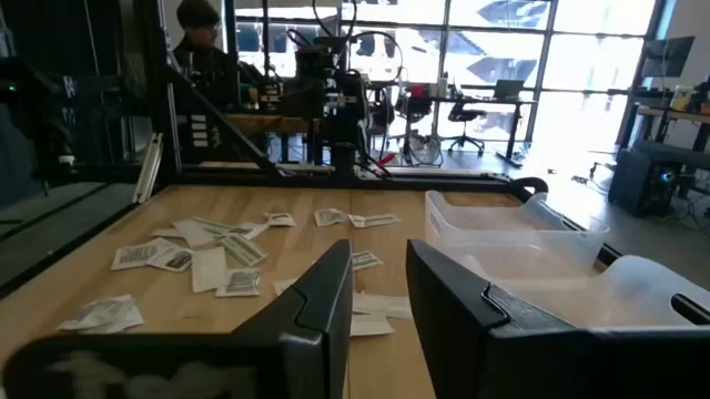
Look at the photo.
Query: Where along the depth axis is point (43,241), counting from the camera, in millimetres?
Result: 2192 mm
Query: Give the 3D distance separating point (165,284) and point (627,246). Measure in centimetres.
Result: 274.8 cm
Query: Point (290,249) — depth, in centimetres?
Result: 50.4 cm
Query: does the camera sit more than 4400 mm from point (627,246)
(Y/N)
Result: N
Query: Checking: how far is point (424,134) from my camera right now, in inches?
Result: 162.7 in
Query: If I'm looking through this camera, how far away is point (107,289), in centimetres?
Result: 39.7 cm
